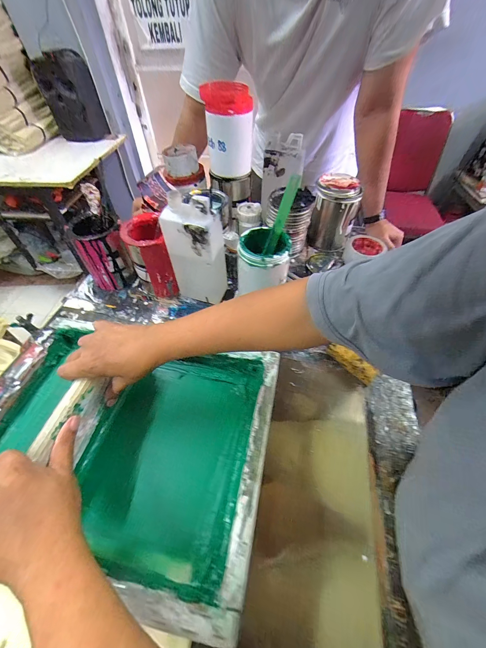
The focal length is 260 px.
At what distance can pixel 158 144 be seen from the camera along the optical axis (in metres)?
1.842

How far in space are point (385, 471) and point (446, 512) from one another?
17.3 cm

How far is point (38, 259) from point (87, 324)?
57.12 inches

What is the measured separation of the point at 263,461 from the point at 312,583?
0.950 ft

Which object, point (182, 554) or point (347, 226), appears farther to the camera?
point (347, 226)

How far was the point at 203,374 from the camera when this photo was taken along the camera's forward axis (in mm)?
480

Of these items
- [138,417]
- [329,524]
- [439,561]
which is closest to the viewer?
[439,561]

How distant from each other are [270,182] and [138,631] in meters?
0.791

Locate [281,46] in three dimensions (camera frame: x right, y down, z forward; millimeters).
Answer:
(81, -593, 551)

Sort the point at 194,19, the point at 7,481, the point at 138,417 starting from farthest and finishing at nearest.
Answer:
the point at 194,19 > the point at 138,417 > the point at 7,481

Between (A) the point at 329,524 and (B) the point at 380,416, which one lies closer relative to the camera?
(B) the point at 380,416

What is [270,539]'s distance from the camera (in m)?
0.477

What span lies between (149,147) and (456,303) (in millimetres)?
2171

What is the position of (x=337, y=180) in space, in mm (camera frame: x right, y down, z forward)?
(230, -350, 628)

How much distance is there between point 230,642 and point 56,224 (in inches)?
67.71

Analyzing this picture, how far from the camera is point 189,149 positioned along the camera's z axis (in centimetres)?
64.4

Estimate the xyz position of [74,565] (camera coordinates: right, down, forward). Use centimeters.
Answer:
(-14.9, 21.4, 22.9)

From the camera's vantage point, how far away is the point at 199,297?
1.879ft

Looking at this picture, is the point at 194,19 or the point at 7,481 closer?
the point at 7,481

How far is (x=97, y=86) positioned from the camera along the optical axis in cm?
141.9

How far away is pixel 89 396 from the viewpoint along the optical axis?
35.5cm

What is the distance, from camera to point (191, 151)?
0.646 m

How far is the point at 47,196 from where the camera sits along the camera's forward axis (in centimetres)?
130.9
